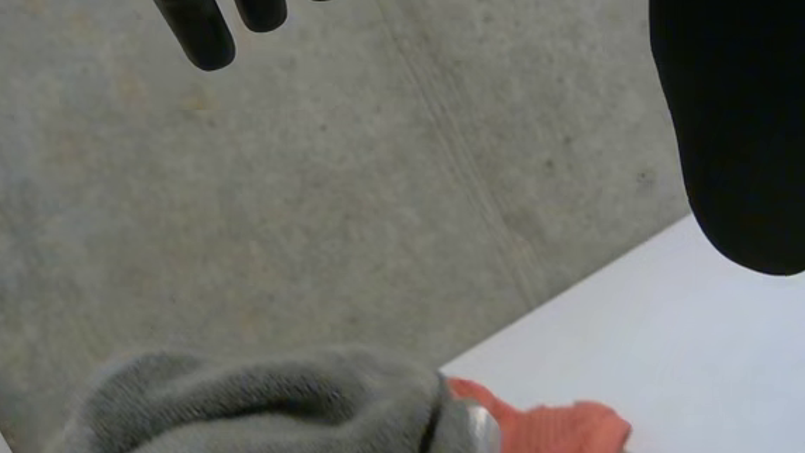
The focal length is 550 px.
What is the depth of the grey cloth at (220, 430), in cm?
26.8
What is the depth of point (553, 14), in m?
0.717
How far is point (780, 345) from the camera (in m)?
0.387
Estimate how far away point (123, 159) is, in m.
0.598
